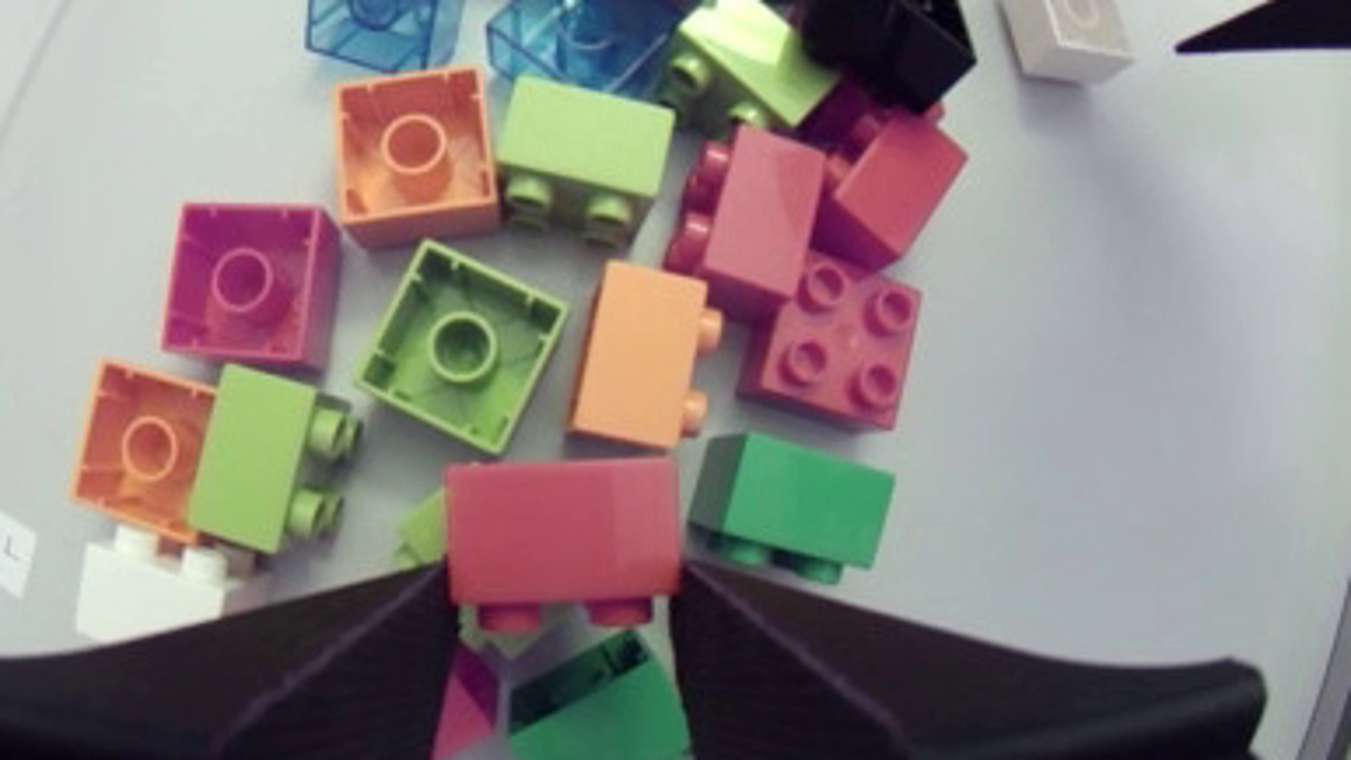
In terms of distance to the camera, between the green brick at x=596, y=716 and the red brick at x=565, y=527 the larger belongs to the green brick.
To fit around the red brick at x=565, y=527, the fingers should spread 2 cm.
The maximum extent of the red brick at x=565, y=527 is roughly 3 cm.
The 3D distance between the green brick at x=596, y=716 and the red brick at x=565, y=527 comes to 5 cm.
